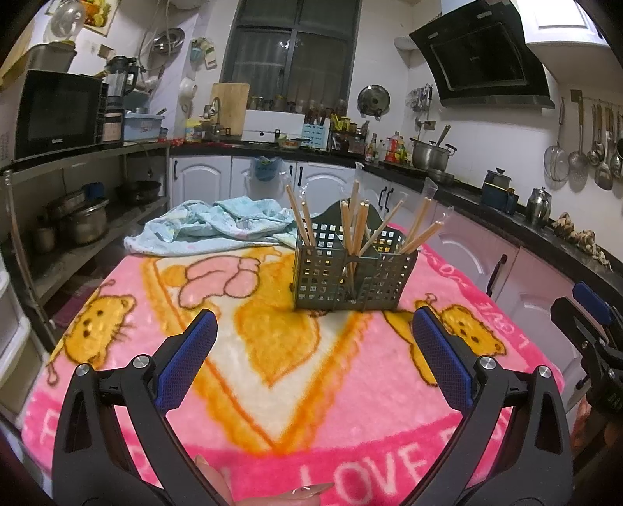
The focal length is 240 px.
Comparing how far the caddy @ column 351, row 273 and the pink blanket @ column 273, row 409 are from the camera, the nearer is the pink blanket.
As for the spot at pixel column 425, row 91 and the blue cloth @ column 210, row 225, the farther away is the spot at pixel column 425, row 91.
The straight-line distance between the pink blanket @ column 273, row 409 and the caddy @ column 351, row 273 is twenty-one centimetres.
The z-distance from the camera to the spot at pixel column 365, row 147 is one hundred eighty-four centimetres.
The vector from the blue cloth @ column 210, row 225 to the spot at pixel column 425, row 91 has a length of one hundred ninety-four centimetres.
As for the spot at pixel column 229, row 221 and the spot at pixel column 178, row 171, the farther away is the spot at pixel column 178, row 171.
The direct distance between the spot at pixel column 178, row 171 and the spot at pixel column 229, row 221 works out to one hundred eight centimetres.
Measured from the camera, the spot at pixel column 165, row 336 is twenty-five centimetres away.
